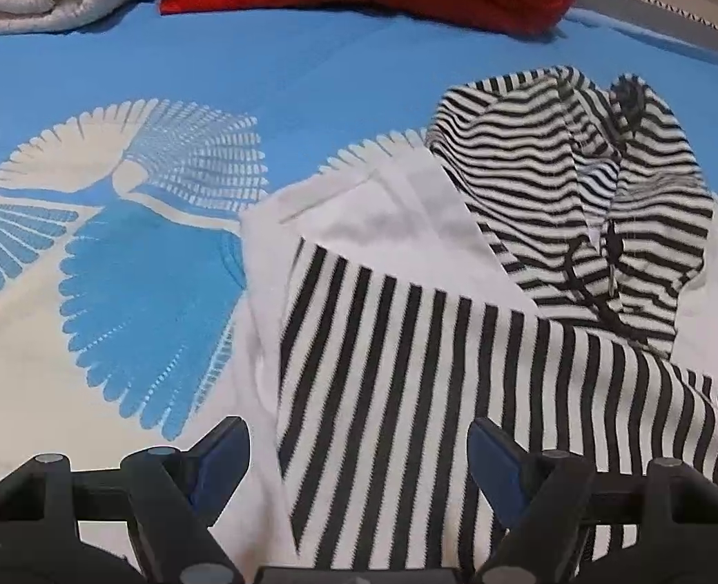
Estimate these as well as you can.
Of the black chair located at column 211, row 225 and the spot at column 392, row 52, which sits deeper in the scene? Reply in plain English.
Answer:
This image doesn't seem to have a black chair in it.
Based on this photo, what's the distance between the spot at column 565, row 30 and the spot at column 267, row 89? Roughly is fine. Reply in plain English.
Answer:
Just about 53 cm.
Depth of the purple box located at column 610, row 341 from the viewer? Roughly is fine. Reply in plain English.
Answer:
The camera can't see the purple box from here.
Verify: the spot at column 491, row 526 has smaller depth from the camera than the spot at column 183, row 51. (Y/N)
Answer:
Y.
